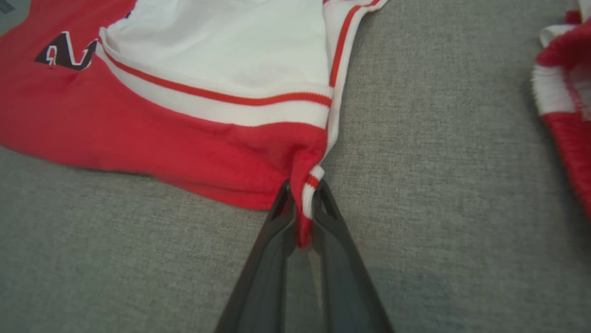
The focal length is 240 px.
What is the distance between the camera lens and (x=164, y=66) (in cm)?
13.1

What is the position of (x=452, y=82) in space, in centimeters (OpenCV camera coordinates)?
(7.2, -3.8, 10.6)

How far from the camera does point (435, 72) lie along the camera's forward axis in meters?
0.110

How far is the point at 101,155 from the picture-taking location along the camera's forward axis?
127mm

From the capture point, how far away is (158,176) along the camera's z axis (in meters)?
0.121

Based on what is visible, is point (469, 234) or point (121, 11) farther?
point (121, 11)

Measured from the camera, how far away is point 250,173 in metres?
0.106

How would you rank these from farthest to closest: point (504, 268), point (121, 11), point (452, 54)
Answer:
1. point (121, 11)
2. point (452, 54)
3. point (504, 268)

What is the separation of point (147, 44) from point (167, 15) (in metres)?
0.025

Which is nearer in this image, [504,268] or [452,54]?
[504,268]

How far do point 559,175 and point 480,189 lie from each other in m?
0.029

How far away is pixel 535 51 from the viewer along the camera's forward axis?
0.344 feet

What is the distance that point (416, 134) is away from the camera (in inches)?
3.94

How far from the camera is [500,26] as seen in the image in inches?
4.49

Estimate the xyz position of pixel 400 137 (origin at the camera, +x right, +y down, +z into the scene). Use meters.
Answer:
(0.045, -0.012, 0.101)

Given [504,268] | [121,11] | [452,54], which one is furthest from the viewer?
[121,11]

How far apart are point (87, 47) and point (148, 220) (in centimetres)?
16.1

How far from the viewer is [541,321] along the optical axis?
0.231 ft

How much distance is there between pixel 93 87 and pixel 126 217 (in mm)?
94

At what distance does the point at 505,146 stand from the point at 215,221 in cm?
12.5

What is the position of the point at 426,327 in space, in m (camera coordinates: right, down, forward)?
(0.043, 0.053, 0.076)

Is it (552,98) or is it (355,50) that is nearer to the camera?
(552,98)

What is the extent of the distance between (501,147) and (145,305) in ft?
0.531
